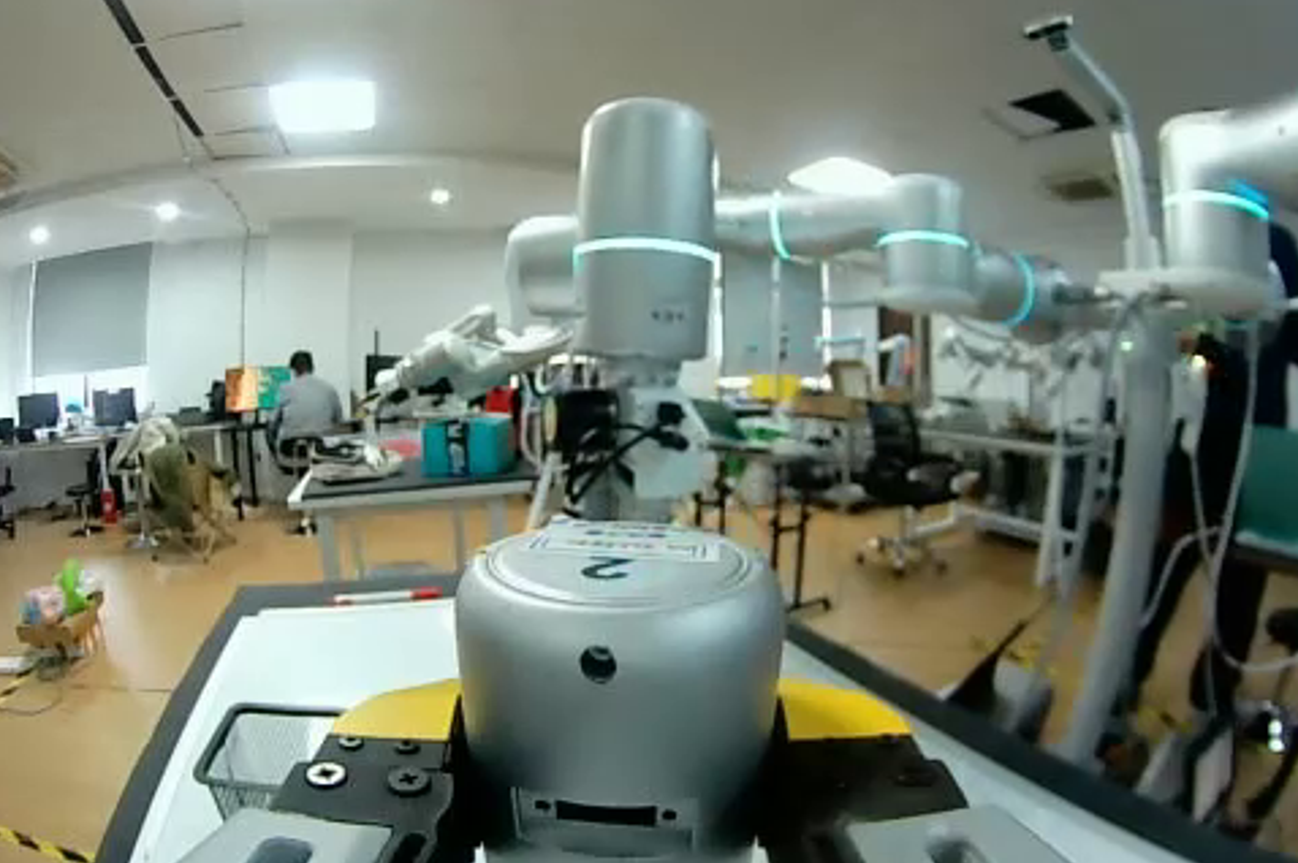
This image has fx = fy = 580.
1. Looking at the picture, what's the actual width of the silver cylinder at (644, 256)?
9.1 centimeters.
